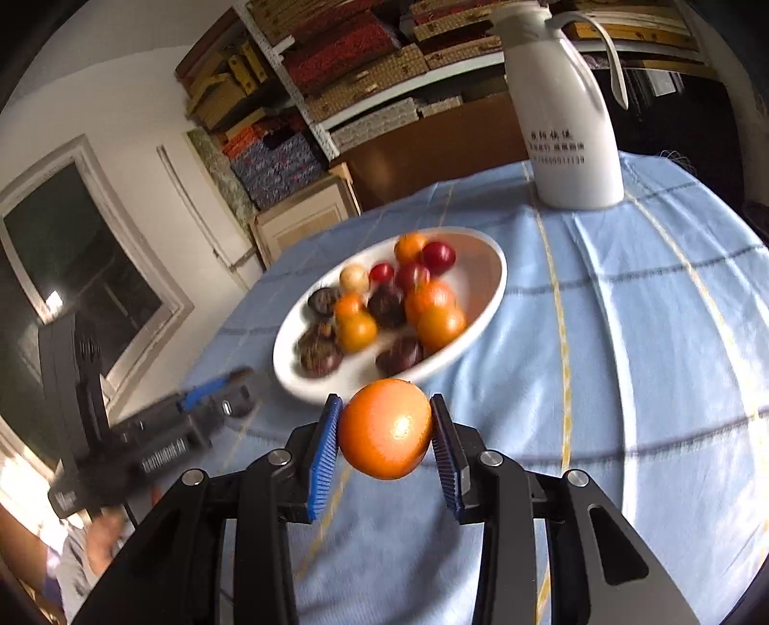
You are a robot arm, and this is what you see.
**Question:** If this image were a map with north pointing up, which of the white thermos jug or the dark fruit at column 407, row 352 would lie further north? Format: JSON
**Answer:** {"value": "the white thermos jug"}

**Question:** A shout from the camera bounces off each object. Which of the dark fruit at column 407, row 352 or the orange at column 385, row 424 sends its echo back quicker? Format: JSON
**Answer:** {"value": "the orange"}

**Question:** If a card slides sideways across the lens and the white thermos jug is still visible after the dark fruit at column 407, row 352 is hidden, which side did the card come from, left or right? Format: JSON
**Answer:** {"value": "left"}

**Question:** If a pan meant to centre the blue checked cloth at column 628, row 331 went the wrong way, which edge of the view would the blue checked cloth at column 628, row 331 drift toward, right or left? Format: JSON
**Answer:** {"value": "right"}

**Question:** Would a gripper moving from the white thermos jug to the orange at column 385, row 424 need to go leftward in the frame? Format: JSON
**Answer:** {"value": "yes"}

**Question:** Which side of the photo is the blue checked cloth at column 628, row 331 on, left or right? Format: JSON
**Answer:** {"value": "right"}

